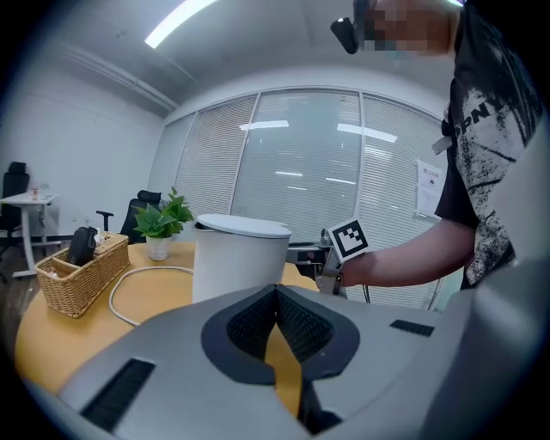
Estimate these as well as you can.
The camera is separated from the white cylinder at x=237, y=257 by 12.6 cm.
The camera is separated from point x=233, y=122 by 129.9 cm.
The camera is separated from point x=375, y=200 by 86.6 cm.
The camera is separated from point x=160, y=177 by 176.0 cm.
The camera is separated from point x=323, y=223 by 99.3 cm.
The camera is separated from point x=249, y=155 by 120.3 cm.
